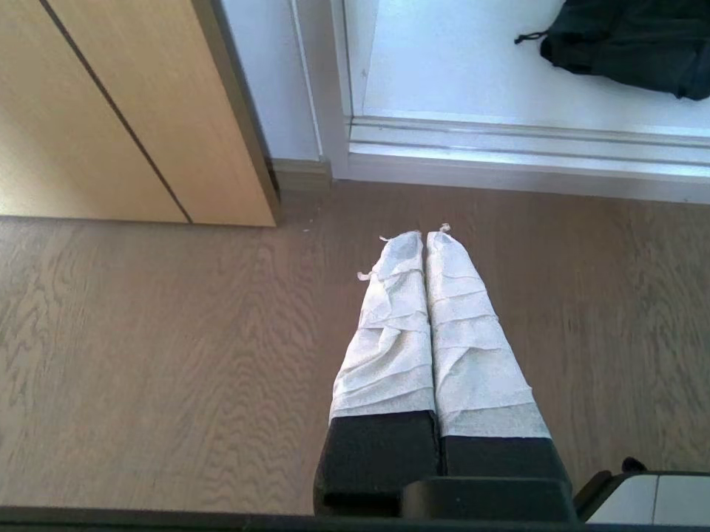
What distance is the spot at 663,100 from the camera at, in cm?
87.3 cm

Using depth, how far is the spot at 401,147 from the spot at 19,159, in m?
0.608 m

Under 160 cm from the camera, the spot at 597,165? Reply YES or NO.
YES

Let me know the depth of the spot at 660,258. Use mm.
810 mm

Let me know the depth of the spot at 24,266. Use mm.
868 mm

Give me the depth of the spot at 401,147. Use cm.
86.4 cm

